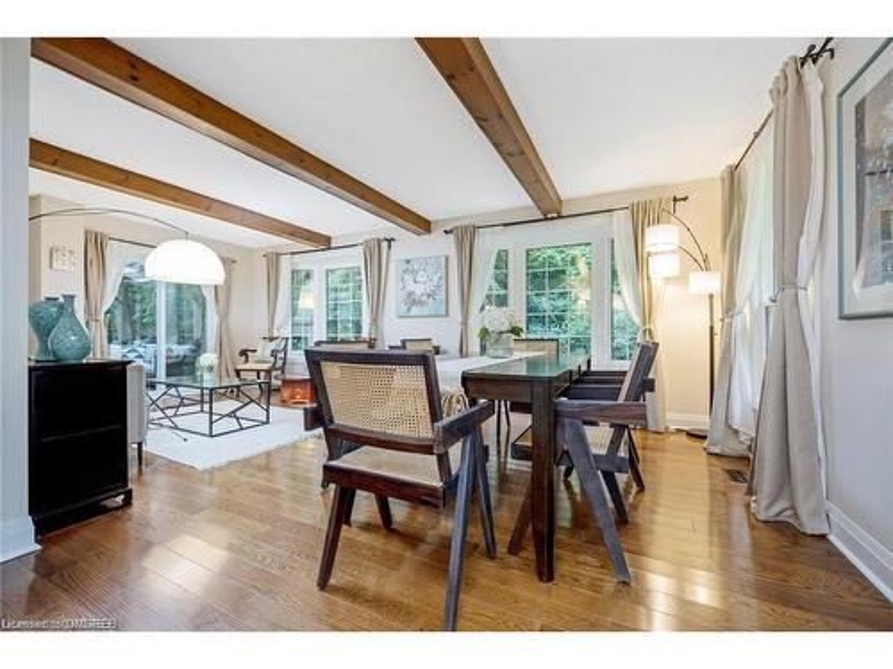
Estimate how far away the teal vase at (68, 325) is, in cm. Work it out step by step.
Endpoints: (62, 296), (86, 359)
Real size ≈ 33.9 cm
Size in pixels = √((86 − 62)² + (359 − 296)²) = 67 px
Focal length ≈ 390 px
Depth = focal length × real size ÷ size in pixels = 390 × 33.9 ÷ 67 = 197.3 cm
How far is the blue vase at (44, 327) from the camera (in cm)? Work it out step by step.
Endpoints: (50, 296), (37, 360)
Real size ≈ 32.9 cm
Size in pixels = √((50 − 37)² + (360 − 296)²) = 65 px
Depth = focal length × real size ÷ size in pixels = 390 × 32.9 ÷ 65 = 197.4 cm
